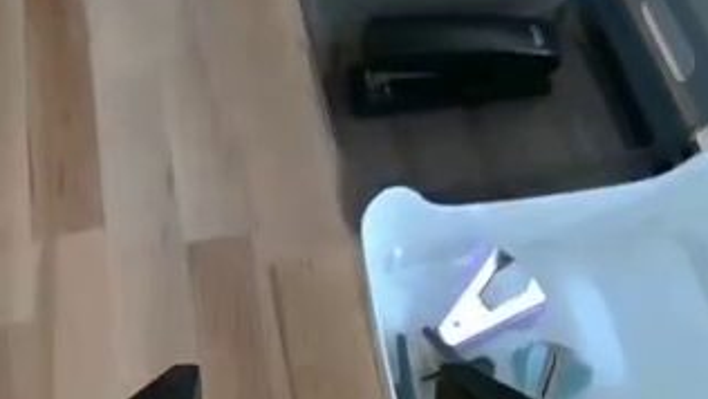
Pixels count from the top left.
- Looking at this photo, is the surface at x=523, y=223 or the surface at x=72, y=75 farther from where the picture was taken?
- the surface at x=72, y=75
- The surface at x=608, y=101 vs the surface at x=561, y=355: is the first one nearer the camera? Reply YES or NO.
- NO
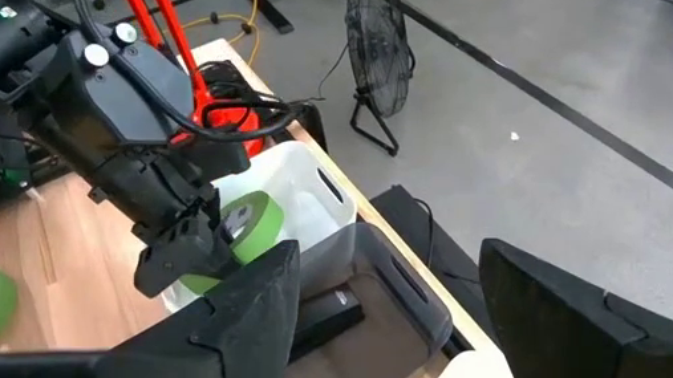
- Looking at this photo, is the surface at x=73, y=305 or the surface at x=640, y=252 farther from where the picture was taken?
- the surface at x=640, y=252
- The surface at x=268, y=72 vs the surface at x=442, y=146: is the first one nearer the camera? Reply YES or NO.
- NO
